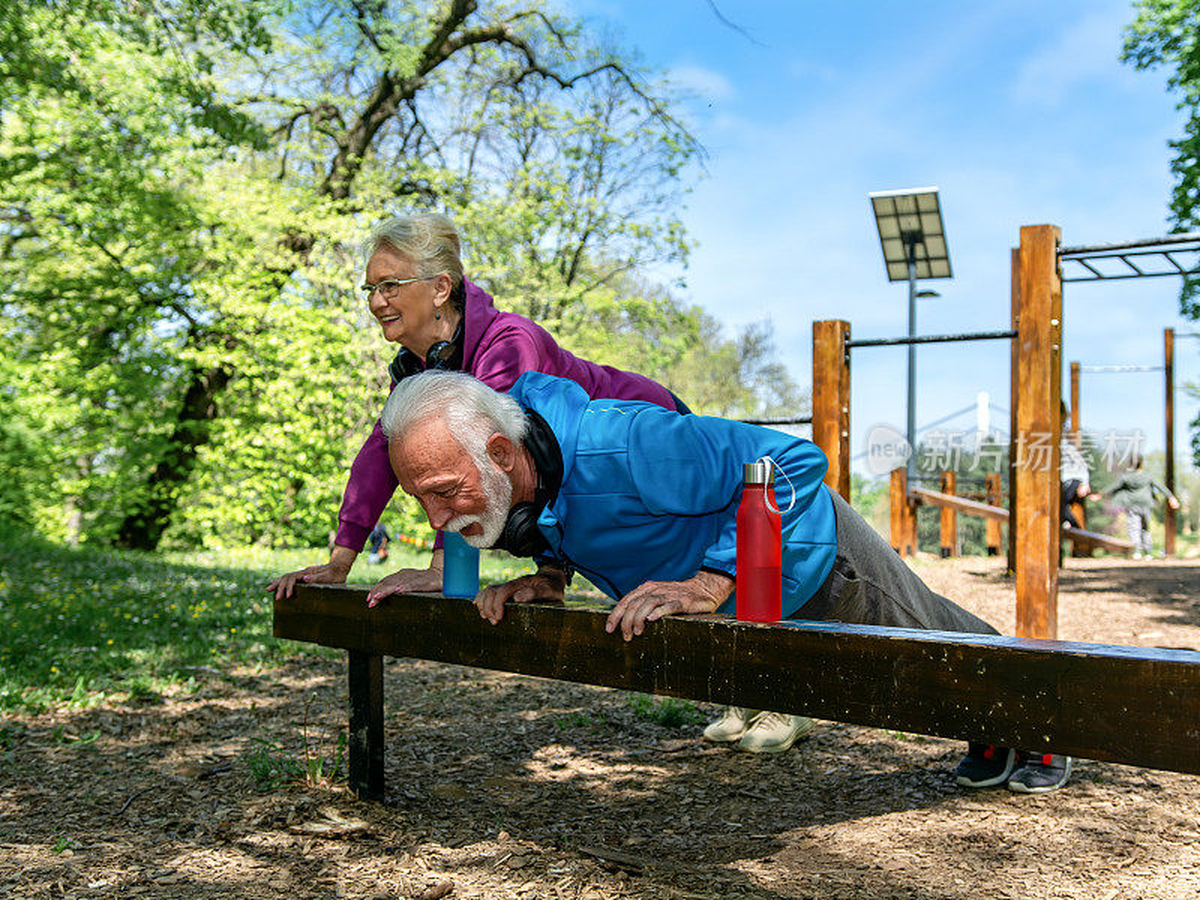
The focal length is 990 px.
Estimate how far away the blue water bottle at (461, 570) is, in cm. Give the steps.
Opposite edges: (457, 532), (455, 598)
Physical size ≈ 18.6 cm
Size in the image = √((457 − 455)² + (598 − 532)²) = 66 px
Distance from the camera = focal length × physical size / size in the image = 990 × 18.6 / 66 = 279.0 cm
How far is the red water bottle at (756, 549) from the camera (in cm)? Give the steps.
Opposite edges: (761, 458), (761, 622)
Physical size ≈ 33.2 cm
Size in the image = 622 − 458 = 164 px
Distance from the camera = focal length × physical size / size in the image = 990 × 33.2 / 164 = 200.4 cm
